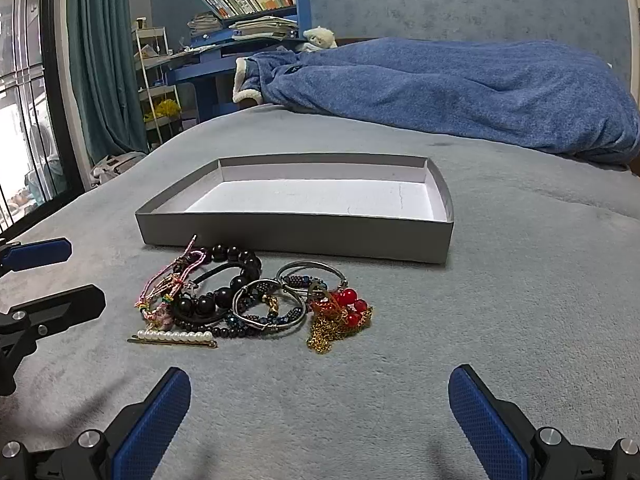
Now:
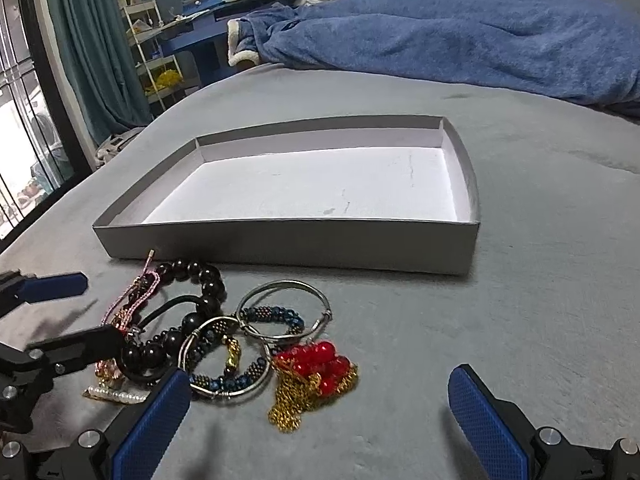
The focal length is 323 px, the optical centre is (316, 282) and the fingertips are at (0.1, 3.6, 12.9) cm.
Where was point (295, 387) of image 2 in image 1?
[327, 322]
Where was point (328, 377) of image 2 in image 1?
[353, 314]
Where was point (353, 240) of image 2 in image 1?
[363, 232]
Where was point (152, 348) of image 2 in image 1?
[204, 299]
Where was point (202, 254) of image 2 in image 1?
[237, 242]
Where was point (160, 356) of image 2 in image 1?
[211, 306]
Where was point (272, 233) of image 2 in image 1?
[299, 226]
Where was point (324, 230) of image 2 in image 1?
[339, 224]
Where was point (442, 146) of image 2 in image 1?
[425, 181]
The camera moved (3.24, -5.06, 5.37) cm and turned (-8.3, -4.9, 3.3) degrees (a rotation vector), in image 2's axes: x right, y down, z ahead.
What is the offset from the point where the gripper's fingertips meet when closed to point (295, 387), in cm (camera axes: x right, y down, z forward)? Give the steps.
In image 1: (327, 322)
Lens distortion: small
With the camera's turn undone = (327, 322) rotated by (8.3, 4.9, -3.3) degrees = (356, 274)
Disparity in y = 274 - 387 = -113 px
Pixels from centre = 274 - 282 = -8 px
Depth = (focal length * move down - pixels from centre * move ahead) / disparity = (323 * (-5.06) - (-8) * 5.37) / (-113) = (-1634.38 - (-42.96)) / (-113) = -1591.42 / (-113) = 14.1 cm
Right of the camera: about -0.9 cm
Down from the camera: about 4.8 cm
Offset = (right, down, depth) - fingertips = (-0.9, 4.8, 14.1) - (0.1, 3.6, 12.9) = (-1.0, 1.2, 1.2) cm
Between the fingers? maybe
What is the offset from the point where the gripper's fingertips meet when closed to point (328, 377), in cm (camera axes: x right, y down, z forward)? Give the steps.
In image 1: (353, 314)
Lens distortion: small
With the camera's turn undone = (353, 314) rotated by (8.3, 4.9, -3.3) degrees = (382, 264)
Disparity in y = 264 - 377 = -113 px
Pixels from centre = 264 - 282 = -18 px
Depth = (focal length * move down - pixels from centre * move ahead) / disparity = (323 * (-5.06) - (-18) * 5.37) / (-113) = (-1634.38 - (-96.66)) / (-113) = -1537.72 / (-113) = 13.6 cm
Right of the camera = (x - centre x) * depth / focal length = (328 - 316) * 13.6 / 323 = 0.5 cm
Down from the camera = (y - centre y) * depth / focal length = (377 - 282) * 13.6 / 323 = 4.0 cm
Offset = (right, down, depth) - fingertips = (0.5, 4.0, 13.6) - (0.1, 3.6, 12.9) = (0.4, 0.4, 0.7) cm
Between the fingers? yes
